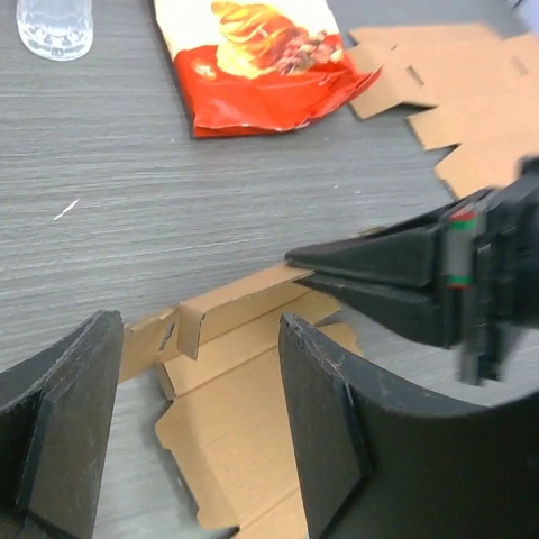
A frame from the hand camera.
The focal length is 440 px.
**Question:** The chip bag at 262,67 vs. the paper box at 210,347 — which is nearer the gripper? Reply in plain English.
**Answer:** That's the paper box.

